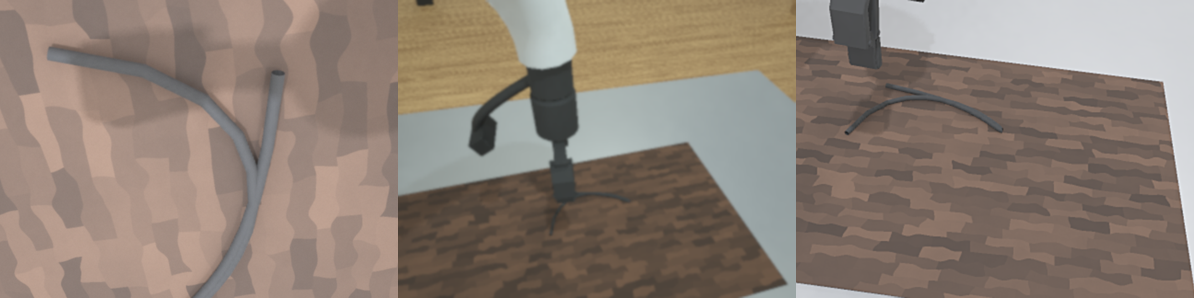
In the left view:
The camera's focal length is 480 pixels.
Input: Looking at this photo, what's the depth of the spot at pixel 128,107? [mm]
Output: 173 millimeters.
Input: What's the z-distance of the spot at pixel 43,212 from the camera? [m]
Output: 0.199 meters.
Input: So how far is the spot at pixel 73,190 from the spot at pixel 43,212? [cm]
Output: 1.8 centimeters.
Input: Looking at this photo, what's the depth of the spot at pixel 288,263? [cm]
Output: 21.8 centimeters.
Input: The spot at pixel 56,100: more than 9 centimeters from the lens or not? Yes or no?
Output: Yes.
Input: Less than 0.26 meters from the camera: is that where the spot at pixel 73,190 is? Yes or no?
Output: Yes.
